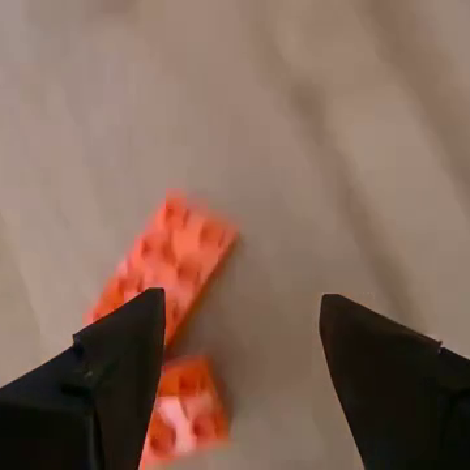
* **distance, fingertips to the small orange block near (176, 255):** 6 cm
